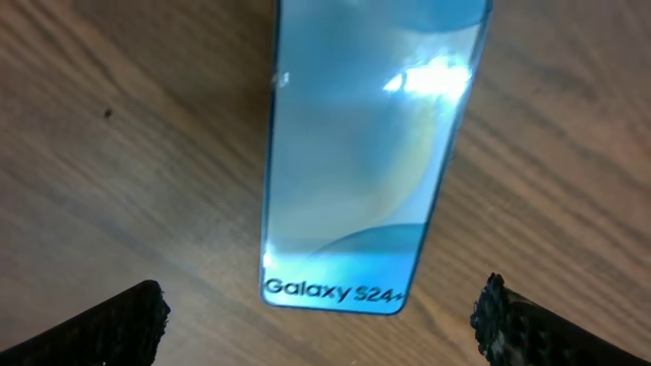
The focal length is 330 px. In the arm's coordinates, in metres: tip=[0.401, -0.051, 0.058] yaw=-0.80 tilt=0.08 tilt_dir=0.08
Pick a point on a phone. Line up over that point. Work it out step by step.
Phone: at (378, 56)
Where the gripper would land: (318, 211)
Offset right in the image ≈ 0.021 m
Offset up in the image ≈ 0.065 m
Image right, in the arm's axes = (cos(yaw), sin(yaw)) = (cos(-0.80), sin(-0.80)) = (0.697, -0.717)
Image up, in the arm's axes = (-sin(yaw), cos(yaw)) = (0.717, 0.697)
Move = offset right × image right + offset up × image up = 0.021 × (0.697, -0.717) + 0.065 × (0.717, 0.697) = (0.061, 0.030) m
Goal = tip + move = (0.401, -0.051) + (0.061, 0.030) = (0.462, -0.021) m
Length of the move = √(0.061² + 0.030²) = 0.068 m
Lined up before the move (within 0.02 m)? 0.068 ≥ 0.02, so no
